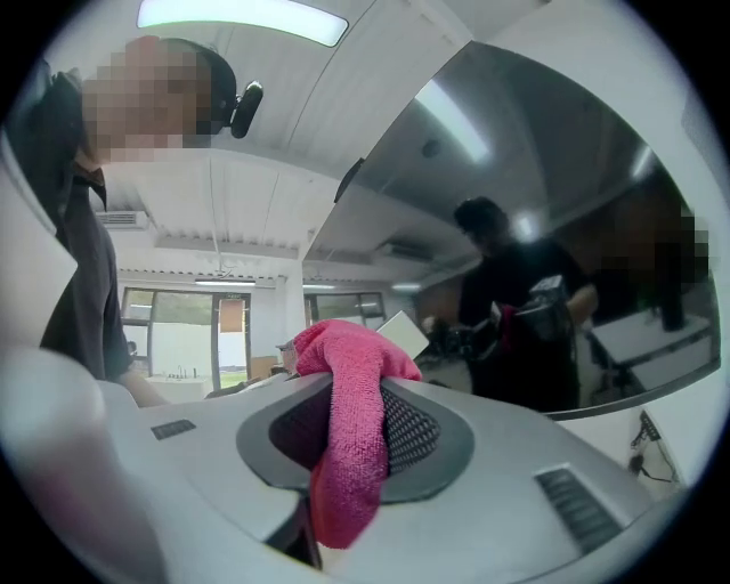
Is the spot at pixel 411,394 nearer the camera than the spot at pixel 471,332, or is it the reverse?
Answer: The spot at pixel 411,394, I think.
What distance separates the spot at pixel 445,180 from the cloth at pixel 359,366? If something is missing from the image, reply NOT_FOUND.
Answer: It's about 13.4in.
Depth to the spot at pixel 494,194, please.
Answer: 7.8in from the camera.
